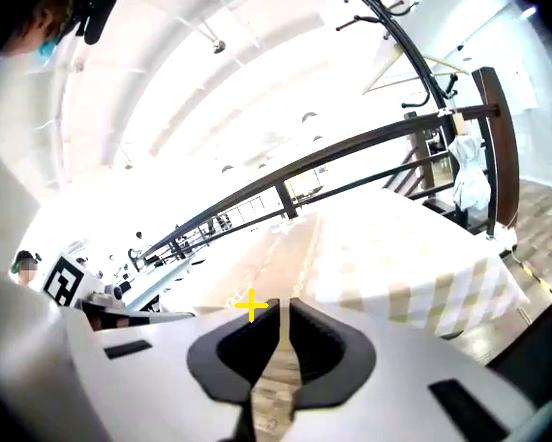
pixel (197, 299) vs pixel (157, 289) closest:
pixel (197, 299)
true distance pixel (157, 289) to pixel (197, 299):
73 cm
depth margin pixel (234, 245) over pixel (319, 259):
48 cm
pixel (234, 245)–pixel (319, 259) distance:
59 cm
